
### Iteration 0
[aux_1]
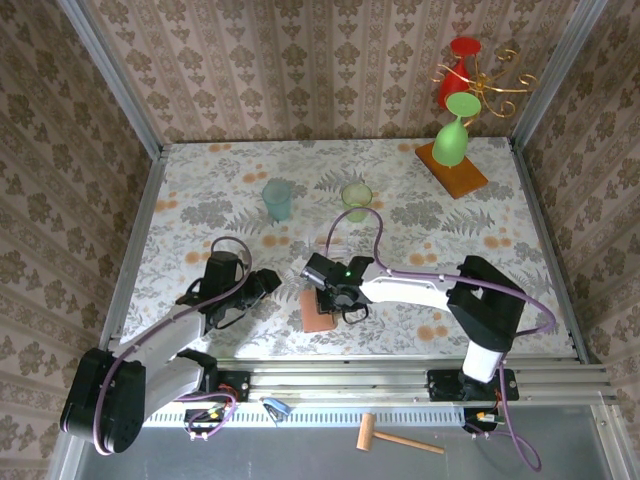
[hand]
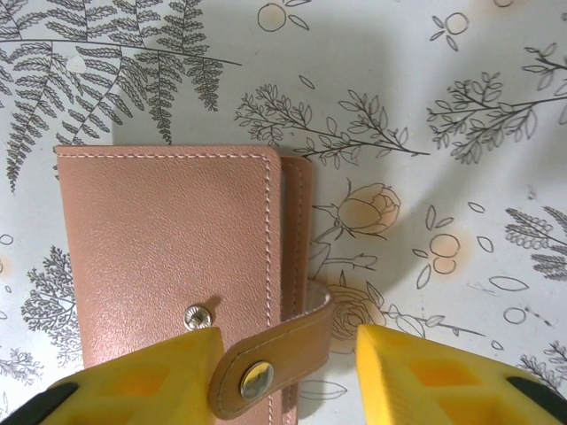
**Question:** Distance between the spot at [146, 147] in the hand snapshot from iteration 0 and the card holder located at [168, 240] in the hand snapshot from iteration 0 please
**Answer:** 2.8 cm

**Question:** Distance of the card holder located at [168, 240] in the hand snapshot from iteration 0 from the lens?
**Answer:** 10.2 cm


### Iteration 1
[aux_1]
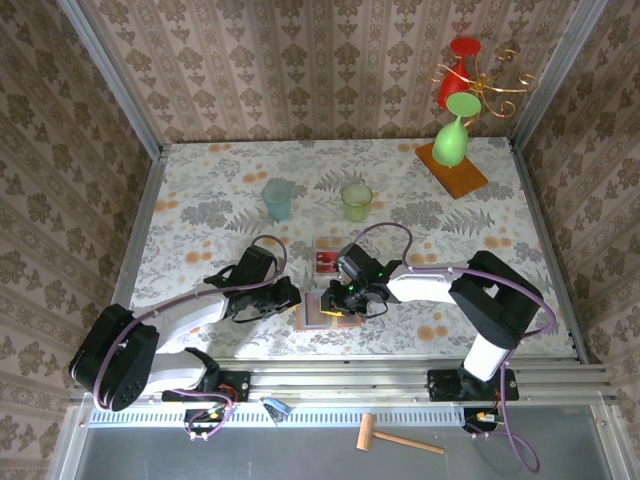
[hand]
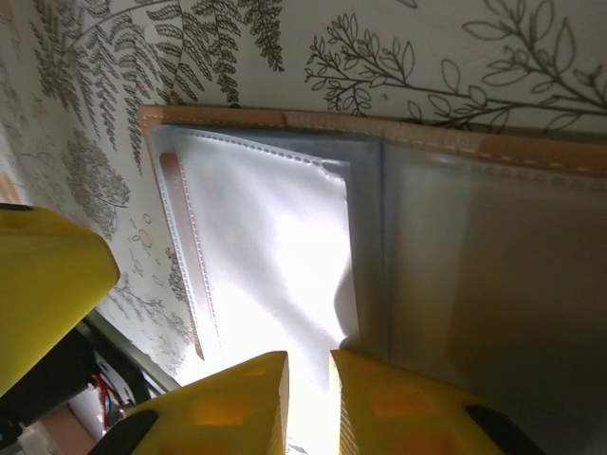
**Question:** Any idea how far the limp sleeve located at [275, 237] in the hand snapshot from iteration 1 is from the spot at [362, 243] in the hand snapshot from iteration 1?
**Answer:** 2.6 cm

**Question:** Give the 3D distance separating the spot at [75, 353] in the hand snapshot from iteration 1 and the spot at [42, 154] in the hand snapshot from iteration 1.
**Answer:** 17.9 cm

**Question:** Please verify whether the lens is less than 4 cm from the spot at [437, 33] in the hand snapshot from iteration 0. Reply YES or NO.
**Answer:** NO

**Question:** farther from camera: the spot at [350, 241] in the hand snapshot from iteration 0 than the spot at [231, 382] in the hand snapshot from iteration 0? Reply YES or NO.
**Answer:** YES

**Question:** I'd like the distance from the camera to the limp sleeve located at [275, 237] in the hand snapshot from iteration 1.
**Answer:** 9.6 cm

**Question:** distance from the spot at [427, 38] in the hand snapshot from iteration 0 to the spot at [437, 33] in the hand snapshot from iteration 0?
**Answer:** 0.3 cm

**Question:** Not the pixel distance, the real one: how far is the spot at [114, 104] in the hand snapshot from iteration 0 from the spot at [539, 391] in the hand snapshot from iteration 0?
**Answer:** 13.4 cm

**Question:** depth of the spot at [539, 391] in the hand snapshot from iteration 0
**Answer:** 5.8 cm

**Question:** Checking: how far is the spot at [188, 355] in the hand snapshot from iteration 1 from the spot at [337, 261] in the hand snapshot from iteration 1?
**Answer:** 13.7 cm

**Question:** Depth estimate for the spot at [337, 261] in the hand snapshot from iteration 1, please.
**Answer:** 8.6 cm

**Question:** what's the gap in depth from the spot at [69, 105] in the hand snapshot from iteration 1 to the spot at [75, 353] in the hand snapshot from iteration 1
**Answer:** 14.5 cm

